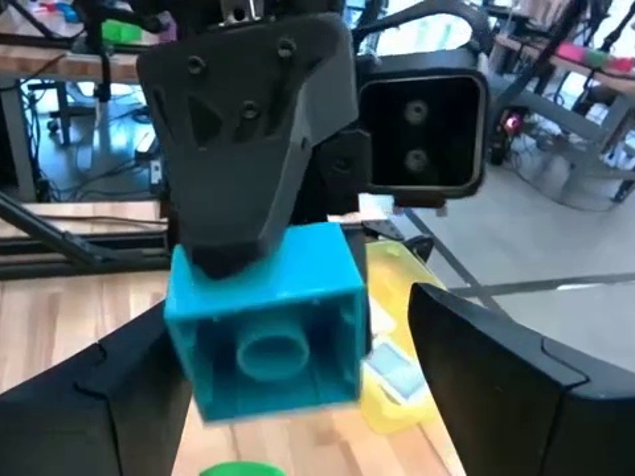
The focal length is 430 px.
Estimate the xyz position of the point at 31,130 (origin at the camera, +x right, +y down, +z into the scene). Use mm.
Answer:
(-1030, -389, 1441)

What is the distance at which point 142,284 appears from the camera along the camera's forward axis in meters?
0.587

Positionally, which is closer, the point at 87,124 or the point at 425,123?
the point at 425,123

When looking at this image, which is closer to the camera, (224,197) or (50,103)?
(224,197)

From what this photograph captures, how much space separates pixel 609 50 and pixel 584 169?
0.884 meters

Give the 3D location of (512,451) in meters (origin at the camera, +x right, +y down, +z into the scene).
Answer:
(0.031, 0.035, 0.073)

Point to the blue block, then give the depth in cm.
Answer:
(270, 329), 7.2 cm

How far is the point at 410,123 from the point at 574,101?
4.083 m

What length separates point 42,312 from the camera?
509mm

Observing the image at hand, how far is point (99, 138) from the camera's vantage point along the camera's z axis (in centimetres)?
265.5

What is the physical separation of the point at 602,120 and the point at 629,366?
205.2cm

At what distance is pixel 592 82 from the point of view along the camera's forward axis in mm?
3387

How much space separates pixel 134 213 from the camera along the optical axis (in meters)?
0.713

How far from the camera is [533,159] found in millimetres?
3714

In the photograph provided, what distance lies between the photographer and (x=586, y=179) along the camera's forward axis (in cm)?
351.0

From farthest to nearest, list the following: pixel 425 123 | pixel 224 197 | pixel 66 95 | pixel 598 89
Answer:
pixel 598 89, pixel 66 95, pixel 425 123, pixel 224 197

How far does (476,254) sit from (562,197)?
4.312ft

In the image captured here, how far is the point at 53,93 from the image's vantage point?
9.180 ft
